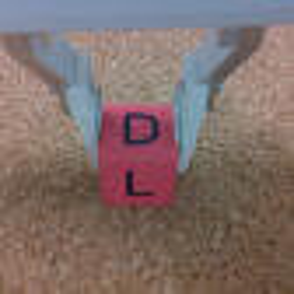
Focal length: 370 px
From this photo, how wide is the pink block at (138, 155)? Use cm. Tell me briefly. -> Something like 3 cm.
What is the real-world size of the pink block at (138, 155) at its longest? Use cm. Tell me briefly. -> I'd say 5 cm.
How far is the pink block at (138, 155) from me, looking through this camera? Use cm. Tell me briefly. -> Roughly 16 cm from the viewpoint.
